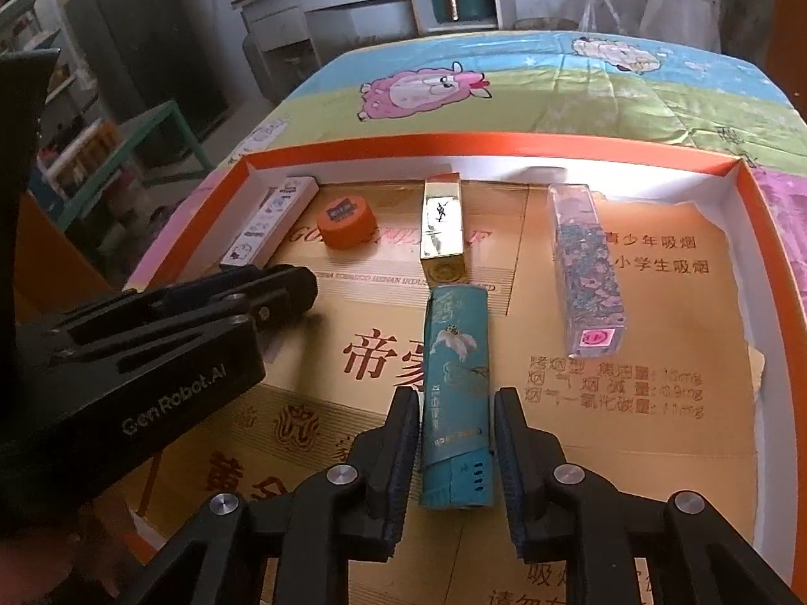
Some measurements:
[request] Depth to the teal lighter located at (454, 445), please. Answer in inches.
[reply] About 4.4 in.
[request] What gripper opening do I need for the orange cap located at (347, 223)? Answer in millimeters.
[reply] About 28 mm.
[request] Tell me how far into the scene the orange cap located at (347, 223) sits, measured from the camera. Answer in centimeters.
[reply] About 18.8 cm.
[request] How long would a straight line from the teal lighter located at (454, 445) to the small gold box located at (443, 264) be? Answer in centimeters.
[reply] About 7.5 cm.
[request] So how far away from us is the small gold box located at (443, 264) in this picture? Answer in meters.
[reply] About 0.159 m.
